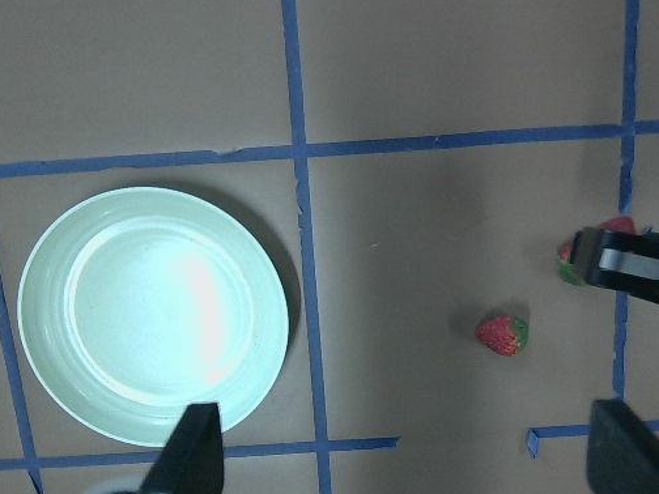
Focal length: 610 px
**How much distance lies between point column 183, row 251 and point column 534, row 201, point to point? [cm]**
Approximately 26.4 centimetres.

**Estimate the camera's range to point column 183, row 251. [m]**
Somewhere near 0.464 metres.

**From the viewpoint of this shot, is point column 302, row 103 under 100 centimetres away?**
Yes.

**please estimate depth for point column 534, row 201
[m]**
Maybe 0.450 metres.

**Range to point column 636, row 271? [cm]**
The camera is 23.8 centimetres from point column 636, row 271.

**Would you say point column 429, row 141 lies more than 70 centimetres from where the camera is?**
No.

